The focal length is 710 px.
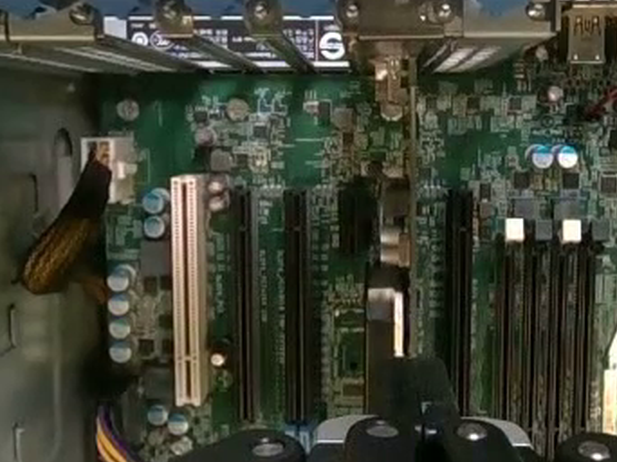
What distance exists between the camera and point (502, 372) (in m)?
0.274

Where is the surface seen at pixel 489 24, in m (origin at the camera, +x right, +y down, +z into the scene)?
(0.040, -0.046, 0.152)

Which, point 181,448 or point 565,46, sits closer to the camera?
point 565,46

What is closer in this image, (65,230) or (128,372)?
(65,230)

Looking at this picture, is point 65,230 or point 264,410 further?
point 264,410

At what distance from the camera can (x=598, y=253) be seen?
0.264m

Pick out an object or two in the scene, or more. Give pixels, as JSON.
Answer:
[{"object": "thin strip", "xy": [385, 293]}]

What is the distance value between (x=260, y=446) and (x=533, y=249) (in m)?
0.182

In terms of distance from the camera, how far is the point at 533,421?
0.275m

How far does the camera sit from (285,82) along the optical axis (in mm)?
268

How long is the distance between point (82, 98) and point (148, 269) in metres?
0.070

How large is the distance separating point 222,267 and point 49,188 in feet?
0.226

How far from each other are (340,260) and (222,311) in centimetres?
4.9

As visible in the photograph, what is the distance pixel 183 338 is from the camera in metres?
0.270

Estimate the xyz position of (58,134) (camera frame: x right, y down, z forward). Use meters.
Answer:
(-0.089, -0.035, 0.258)

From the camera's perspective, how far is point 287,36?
0.170 meters

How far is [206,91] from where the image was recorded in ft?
0.887

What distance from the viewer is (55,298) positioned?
0.848ft
